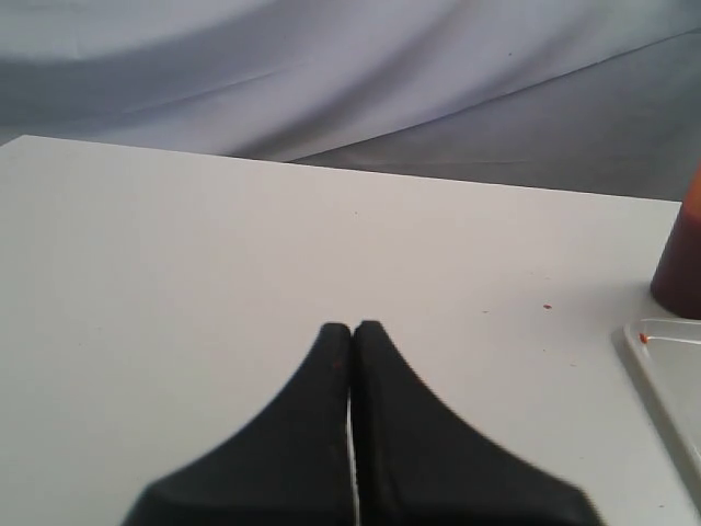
the surface at (483, 89) depth value (centimetres) = 100.1
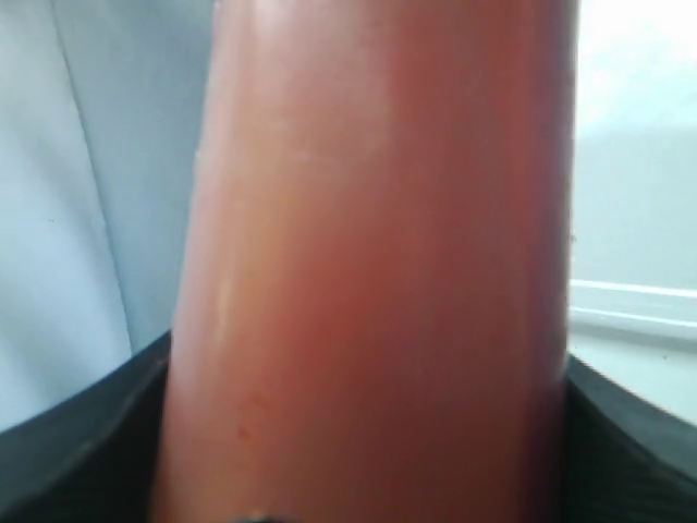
the surface at (632, 294) depth value (centimetres) = 23.8
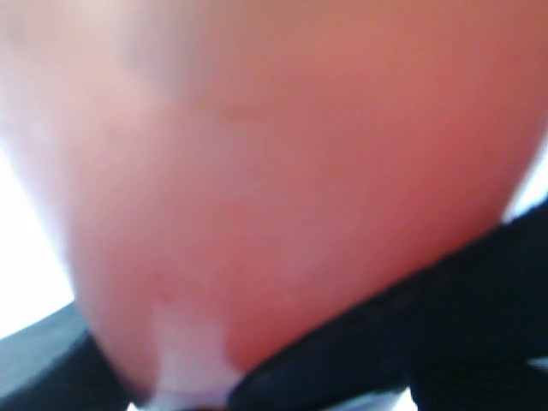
the surface at (43, 280) depth value (centimetres) = 19.5
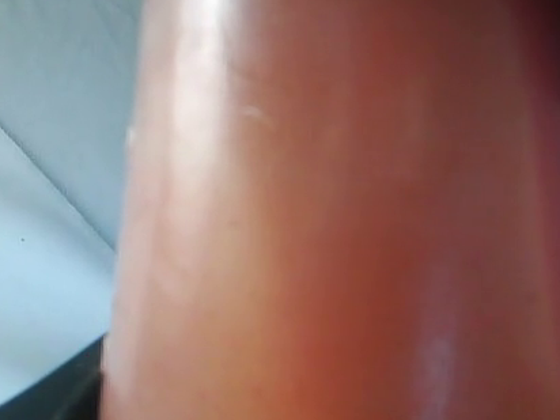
the surface at (345, 359) depth value (centimetres) = 6.5
